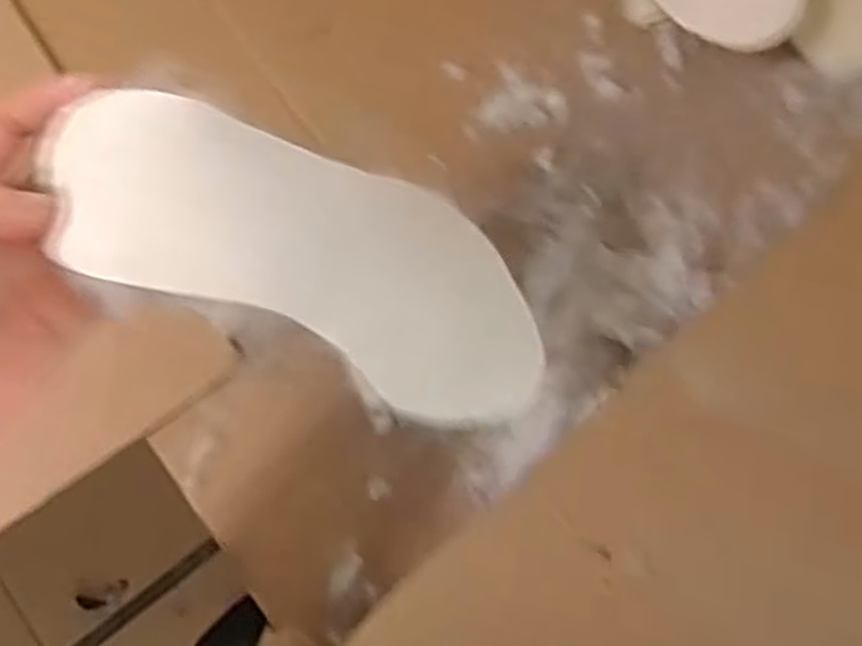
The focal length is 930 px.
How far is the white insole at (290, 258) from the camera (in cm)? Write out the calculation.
Opposite edges: (39, 140), (546, 362)
Actual size: about 23.3 cm
Apparent size = sqrt((546 - 39)^2 + (362 - 140)^2) = 553 px
Depth = focal length * actual size / apparent size = 930 * 23.3 / 553 = 39.2 cm
